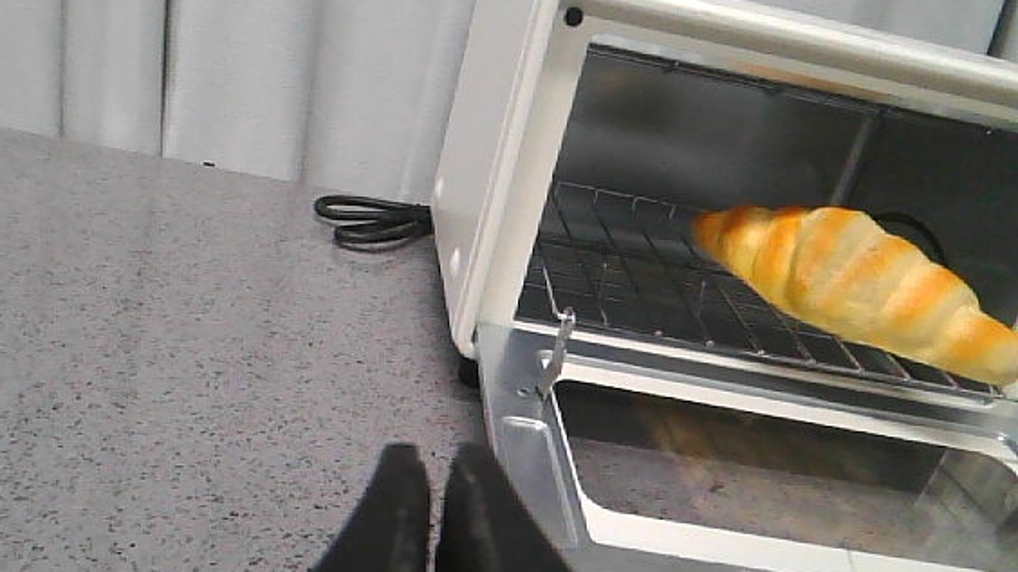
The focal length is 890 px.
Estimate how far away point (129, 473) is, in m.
0.340
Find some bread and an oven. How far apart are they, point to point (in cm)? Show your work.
Bread: pixel (843, 275), depth: about 40.4 cm
Oven: pixel (755, 473), depth: about 43.4 cm
Offset across the image: about 10.1 cm
Depth offset = 43.4 - 40.4 = 3.0 cm
Straight-line distance = sqrt(offset across the image^2 + depth offset^2) = sqrt(10.1^2 + 3.0^2) = 10.5 cm
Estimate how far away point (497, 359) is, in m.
0.399
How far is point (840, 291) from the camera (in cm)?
40.2
